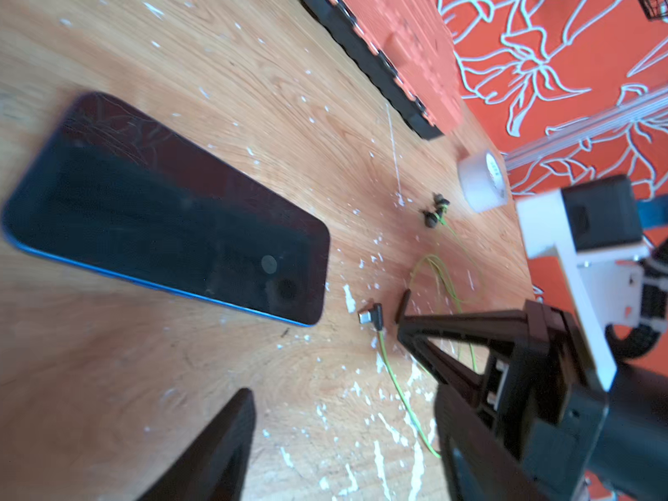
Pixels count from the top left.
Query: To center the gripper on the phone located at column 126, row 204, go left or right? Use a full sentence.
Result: From the hand's current position, the phone located at column 126, row 204 is to the left.
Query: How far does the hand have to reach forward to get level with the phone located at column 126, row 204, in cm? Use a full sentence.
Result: Along the gripper's pointing direction, the phone located at column 126, row 204 lies ahead of the fingertips by 5.4 centimeters.
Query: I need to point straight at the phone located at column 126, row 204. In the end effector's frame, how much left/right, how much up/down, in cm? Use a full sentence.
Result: To line the gripper up with the phone located at column 126, row 204 in its own frame, it should move 9.4 centimeters to the left and 4.7 centimeters up.
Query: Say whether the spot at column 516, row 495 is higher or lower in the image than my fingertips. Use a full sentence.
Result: The spot at column 516, row 495 is lower in the image.
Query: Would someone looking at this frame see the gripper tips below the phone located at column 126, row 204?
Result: Yes.
